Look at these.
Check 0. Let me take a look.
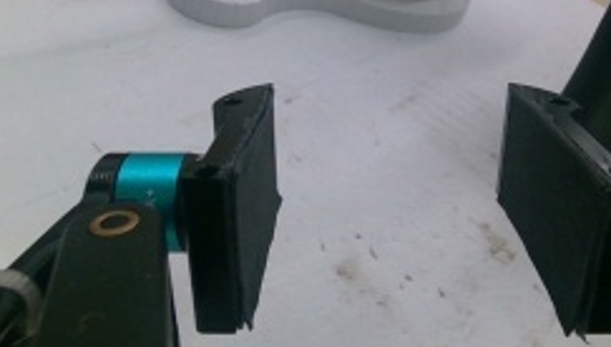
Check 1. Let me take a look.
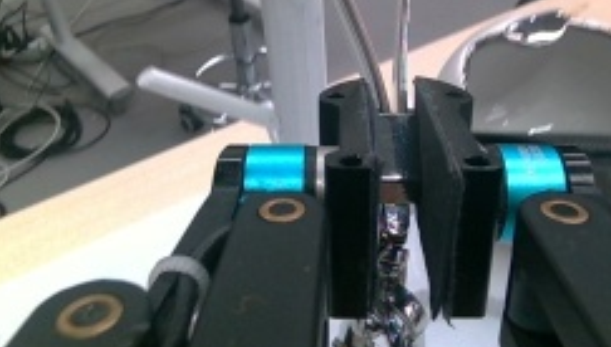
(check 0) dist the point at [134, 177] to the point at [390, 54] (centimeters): 27.4
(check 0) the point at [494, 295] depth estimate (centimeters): 21.9
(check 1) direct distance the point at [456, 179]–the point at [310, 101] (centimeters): 10.9
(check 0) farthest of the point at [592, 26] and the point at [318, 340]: point at [592, 26]
